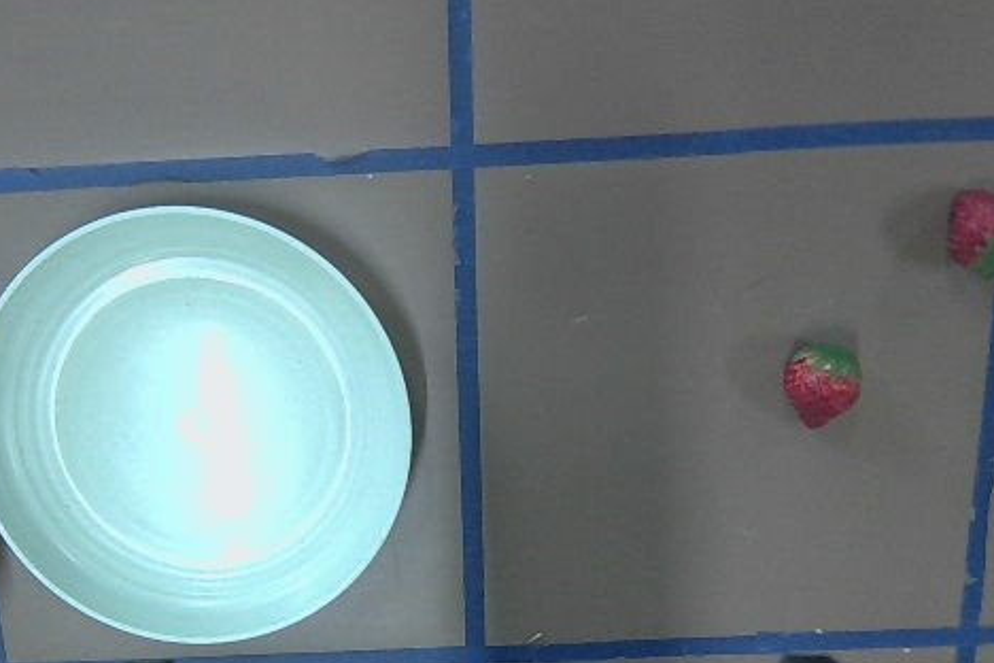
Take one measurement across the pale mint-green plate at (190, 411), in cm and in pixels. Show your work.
Real size ≈ 19.5 cm
Edges: (189, 209), (189, 640)
Size in pixels = 640 − 209 = 431 px
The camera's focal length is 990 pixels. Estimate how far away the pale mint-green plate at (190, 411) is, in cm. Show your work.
Distance from the camera = focal length × real size / size in pixels = 990 × 19.5 / 431 = 44.8 cm
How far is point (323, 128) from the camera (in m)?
0.429
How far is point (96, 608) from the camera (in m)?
0.458
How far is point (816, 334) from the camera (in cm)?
44.6
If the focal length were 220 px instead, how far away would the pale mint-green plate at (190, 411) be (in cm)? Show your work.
Distance from the camera = focal length × real size / size in pixels = 220 × 19.5 / 431 = 10.0 cm
